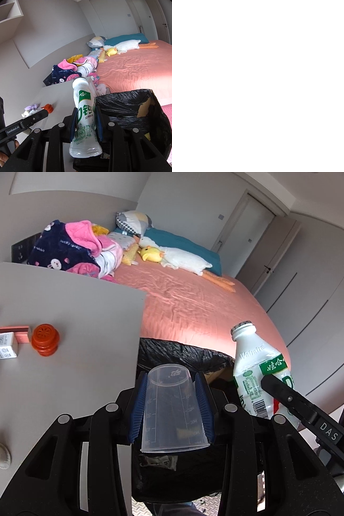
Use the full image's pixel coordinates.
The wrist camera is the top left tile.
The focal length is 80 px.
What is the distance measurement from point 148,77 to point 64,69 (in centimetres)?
78.5

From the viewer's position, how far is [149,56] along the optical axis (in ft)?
2.67

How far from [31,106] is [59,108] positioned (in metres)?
0.24

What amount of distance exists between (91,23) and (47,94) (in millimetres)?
2750

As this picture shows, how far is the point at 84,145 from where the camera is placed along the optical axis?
0.233ft

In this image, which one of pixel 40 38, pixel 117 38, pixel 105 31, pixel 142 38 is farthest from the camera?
pixel 105 31

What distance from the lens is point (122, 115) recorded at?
17.31 inches

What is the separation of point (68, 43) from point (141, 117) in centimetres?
127.2

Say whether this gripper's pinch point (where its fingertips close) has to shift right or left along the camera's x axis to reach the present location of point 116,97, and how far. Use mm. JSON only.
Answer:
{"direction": "right", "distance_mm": 152}

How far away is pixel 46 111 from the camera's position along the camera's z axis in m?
0.16

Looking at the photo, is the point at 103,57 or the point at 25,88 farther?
the point at 103,57

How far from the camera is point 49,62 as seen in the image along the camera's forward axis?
0.78 m

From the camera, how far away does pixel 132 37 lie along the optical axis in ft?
4.18

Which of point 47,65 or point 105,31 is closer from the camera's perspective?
point 47,65

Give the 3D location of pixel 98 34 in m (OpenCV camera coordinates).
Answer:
(0.425, -1.780, 2.346)

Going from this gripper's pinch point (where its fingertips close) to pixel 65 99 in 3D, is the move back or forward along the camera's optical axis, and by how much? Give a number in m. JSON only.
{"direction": "forward", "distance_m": 0.242}

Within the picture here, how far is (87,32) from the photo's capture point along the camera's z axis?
73.98 inches

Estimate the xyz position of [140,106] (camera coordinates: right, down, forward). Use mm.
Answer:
(296, 110, 358)

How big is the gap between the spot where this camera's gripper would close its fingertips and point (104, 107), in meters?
0.33

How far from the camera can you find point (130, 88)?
2.314 feet

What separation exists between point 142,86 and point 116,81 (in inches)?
10.73

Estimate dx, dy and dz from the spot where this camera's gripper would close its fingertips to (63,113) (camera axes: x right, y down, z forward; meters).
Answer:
(-0.095, 0.067, 0.176)

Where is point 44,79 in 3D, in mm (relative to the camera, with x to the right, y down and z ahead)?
(-395, -59, 708)

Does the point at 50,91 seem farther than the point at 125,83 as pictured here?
No

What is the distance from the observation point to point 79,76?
2.240 ft

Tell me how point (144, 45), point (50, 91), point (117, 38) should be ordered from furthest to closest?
point (117, 38), point (144, 45), point (50, 91)

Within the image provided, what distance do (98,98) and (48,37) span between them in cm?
89.5
